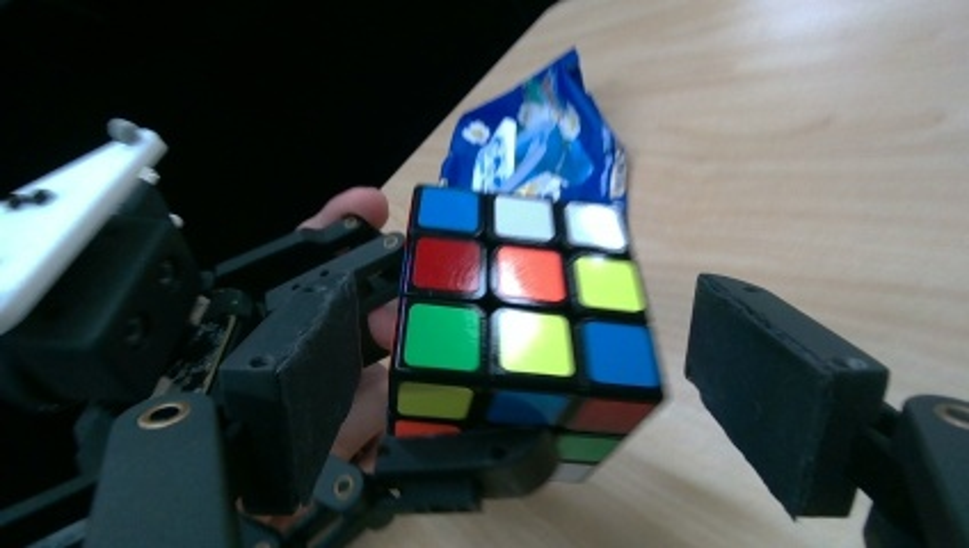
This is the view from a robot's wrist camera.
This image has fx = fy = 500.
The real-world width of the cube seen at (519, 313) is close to 53 millimetres.
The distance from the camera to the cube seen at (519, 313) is 105 millimetres.
